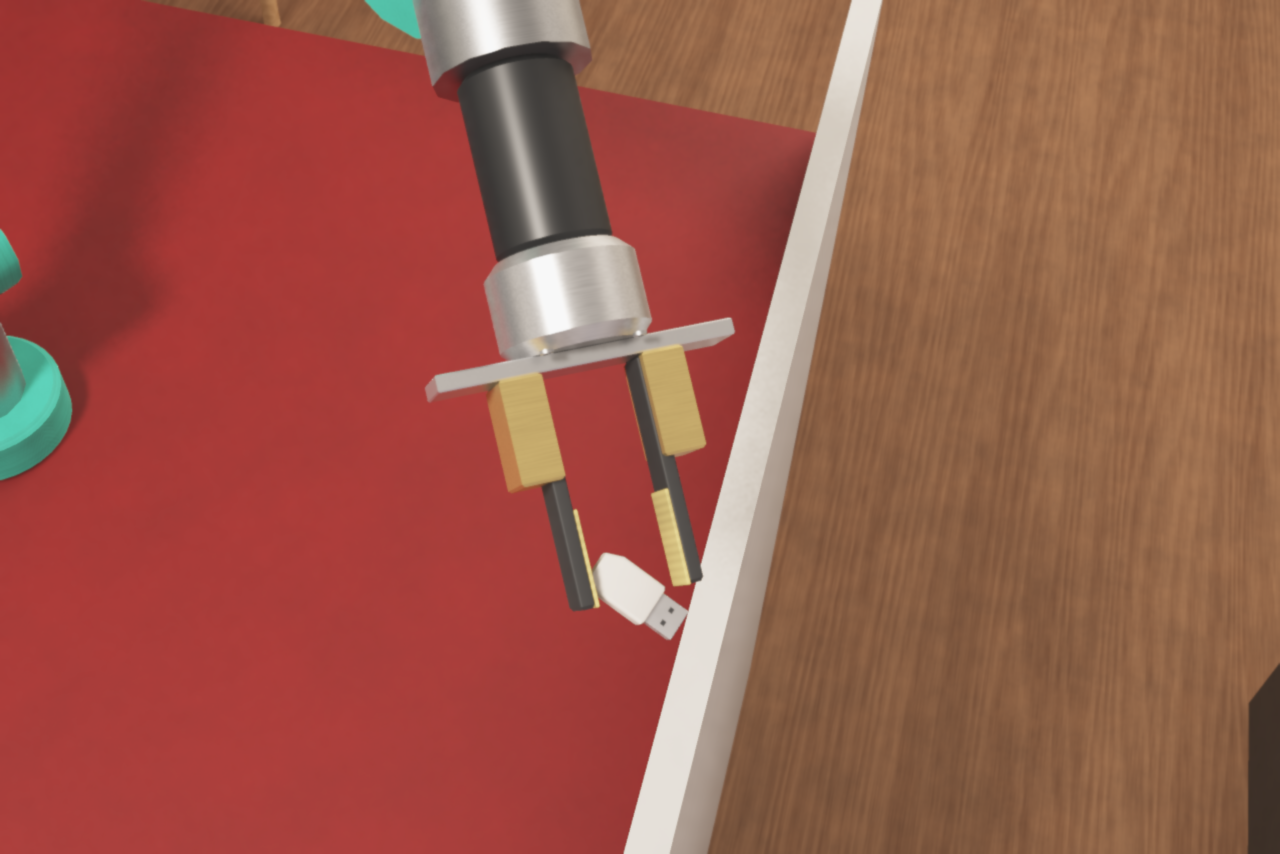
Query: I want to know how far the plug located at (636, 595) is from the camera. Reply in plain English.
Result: Approximately 53.1 centimetres.
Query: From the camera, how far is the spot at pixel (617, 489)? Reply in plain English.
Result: Roughly 99.0 centimetres.
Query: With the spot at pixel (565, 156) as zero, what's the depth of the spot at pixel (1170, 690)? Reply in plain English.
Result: I'd say 139.9 centimetres.
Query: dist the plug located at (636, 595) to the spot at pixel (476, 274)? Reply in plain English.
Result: Somewhere around 60.6 centimetres.
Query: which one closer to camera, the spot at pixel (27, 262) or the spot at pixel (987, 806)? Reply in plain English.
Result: The spot at pixel (27, 262), it seems.
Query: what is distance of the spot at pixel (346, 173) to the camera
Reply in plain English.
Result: 115.9 centimetres.
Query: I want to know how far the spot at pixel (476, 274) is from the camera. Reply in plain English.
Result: It's roughly 110.1 centimetres from the lens.
